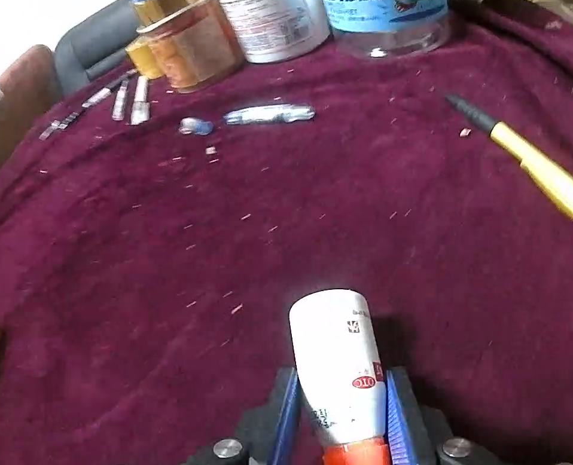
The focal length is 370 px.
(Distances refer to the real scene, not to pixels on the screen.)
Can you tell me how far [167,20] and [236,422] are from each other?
1.023ft

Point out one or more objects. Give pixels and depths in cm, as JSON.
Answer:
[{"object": "white bottle", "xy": [341, 364], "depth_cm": 9.9}, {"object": "maroon-covered bench", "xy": [479, 310], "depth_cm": 12.4}, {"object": "yellow pen", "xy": [536, 170], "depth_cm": 14.6}]

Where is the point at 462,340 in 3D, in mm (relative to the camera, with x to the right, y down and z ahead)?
(64, 39, 119)

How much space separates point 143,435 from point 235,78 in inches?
11.38

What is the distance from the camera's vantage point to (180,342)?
0.163 m

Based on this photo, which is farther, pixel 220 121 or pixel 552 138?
pixel 220 121

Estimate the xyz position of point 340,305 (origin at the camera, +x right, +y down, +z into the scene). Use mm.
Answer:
(17, 23, 112)

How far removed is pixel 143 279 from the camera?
199 millimetres

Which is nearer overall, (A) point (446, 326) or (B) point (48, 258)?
(A) point (446, 326)

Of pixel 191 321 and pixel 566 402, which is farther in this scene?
pixel 191 321

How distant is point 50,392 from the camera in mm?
178

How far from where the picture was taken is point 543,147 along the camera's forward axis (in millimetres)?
156

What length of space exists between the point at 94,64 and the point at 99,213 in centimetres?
140.6

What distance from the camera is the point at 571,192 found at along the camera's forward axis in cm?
12.9

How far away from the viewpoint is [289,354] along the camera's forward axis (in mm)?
140

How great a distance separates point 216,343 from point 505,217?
0.140m

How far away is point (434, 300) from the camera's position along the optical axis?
13.2 centimetres

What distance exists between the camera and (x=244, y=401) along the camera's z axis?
135mm
